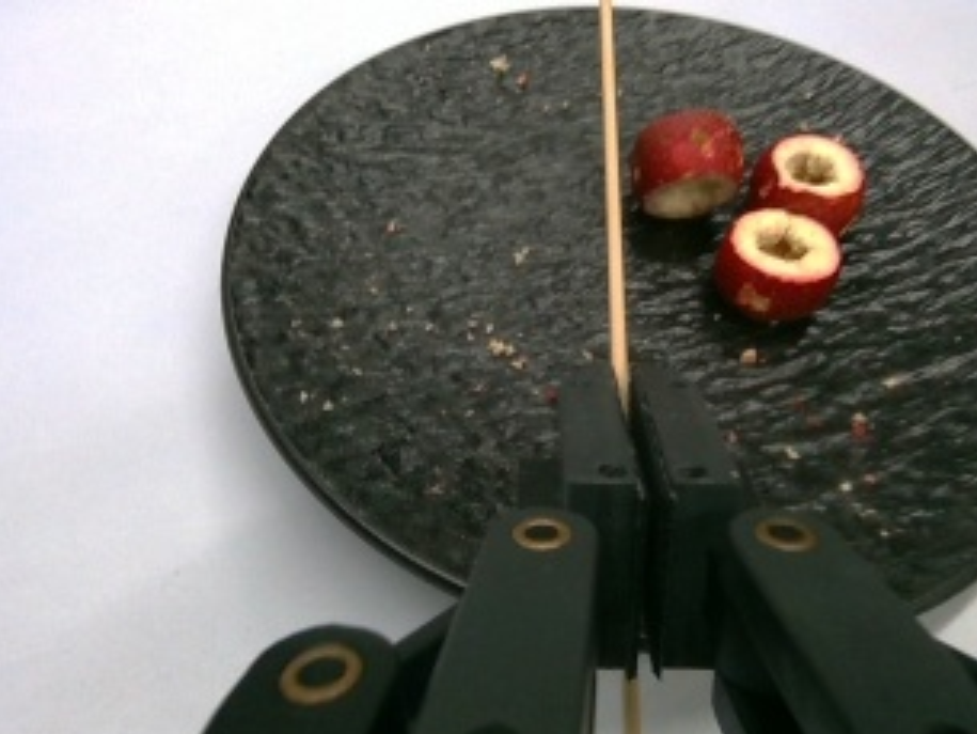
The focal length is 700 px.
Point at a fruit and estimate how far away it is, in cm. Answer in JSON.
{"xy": [690, 145], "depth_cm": 17.5}
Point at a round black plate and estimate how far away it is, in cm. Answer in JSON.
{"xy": [418, 248], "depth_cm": 17.9}
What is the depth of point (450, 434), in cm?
14.6
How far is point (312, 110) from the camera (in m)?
0.189
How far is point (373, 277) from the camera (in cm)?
16.9
